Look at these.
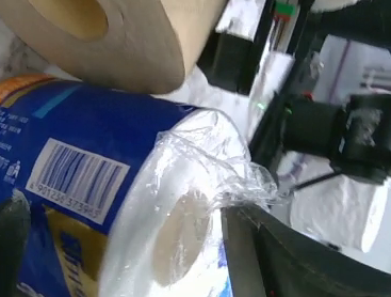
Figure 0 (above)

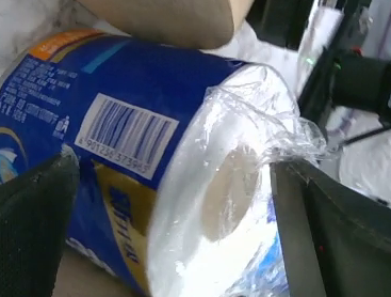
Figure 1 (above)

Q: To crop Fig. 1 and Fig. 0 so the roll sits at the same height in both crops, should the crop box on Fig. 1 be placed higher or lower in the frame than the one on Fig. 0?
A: higher
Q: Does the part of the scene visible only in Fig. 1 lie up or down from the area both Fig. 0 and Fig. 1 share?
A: down
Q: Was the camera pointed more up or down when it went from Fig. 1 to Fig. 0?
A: up
